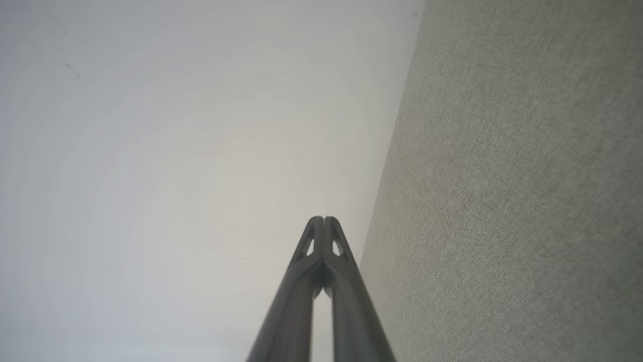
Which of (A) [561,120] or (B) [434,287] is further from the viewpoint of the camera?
(B) [434,287]

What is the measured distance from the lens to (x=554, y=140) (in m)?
0.128

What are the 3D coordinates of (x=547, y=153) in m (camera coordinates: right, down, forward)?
(0.125, -0.015, 0.132)

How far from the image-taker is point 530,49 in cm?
14.5

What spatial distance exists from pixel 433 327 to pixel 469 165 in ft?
0.522

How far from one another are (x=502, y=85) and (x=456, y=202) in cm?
9.6

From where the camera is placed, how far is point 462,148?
0.677ft

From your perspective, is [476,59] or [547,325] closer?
[547,325]

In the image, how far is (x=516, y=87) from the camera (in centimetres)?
15.5

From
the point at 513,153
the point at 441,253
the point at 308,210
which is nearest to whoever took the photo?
the point at 513,153

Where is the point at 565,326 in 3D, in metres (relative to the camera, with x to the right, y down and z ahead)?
(0.126, 0.075, 0.119)

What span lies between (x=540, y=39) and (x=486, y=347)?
20.5 centimetres

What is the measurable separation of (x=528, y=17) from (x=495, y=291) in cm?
17.9

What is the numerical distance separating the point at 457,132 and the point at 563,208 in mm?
108

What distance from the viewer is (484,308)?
0.174m

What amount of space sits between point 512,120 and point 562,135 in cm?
3.6

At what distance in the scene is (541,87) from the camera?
136 millimetres

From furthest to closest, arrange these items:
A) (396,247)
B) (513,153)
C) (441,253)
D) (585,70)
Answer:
(396,247), (441,253), (513,153), (585,70)

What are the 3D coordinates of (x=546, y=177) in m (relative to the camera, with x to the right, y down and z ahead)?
(0.125, -0.002, 0.132)

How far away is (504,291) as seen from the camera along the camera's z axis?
0.157 meters

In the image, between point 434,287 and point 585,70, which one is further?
point 434,287

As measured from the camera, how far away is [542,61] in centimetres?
13.6

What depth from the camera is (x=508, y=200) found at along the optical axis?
157 mm
